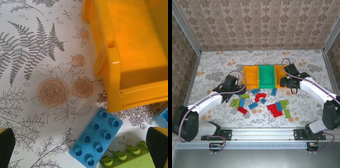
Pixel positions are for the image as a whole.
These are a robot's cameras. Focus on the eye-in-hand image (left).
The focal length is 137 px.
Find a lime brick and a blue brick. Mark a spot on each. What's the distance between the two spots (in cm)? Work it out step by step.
Lime brick: at (127, 158), depth ≈ 14.2 cm
Blue brick: at (97, 140), depth ≈ 15.2 cm
Gap in the image plane ≈ 3.4 cm
Depth gap = 15.2 - 14.2 = 1.0 cm
Distance = √(gap in the image plane² + depth gap²) = √(3.4² + 1.0²) = 3.5 cm
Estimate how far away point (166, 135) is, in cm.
7.5
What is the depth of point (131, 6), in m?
0.217
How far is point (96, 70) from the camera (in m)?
0.169
